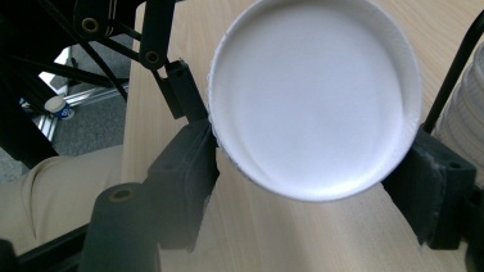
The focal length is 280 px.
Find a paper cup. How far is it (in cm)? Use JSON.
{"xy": [315, 87], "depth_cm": 7.6}
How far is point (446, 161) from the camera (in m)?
0.071
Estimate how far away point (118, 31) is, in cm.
10.7
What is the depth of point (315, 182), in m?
0.076
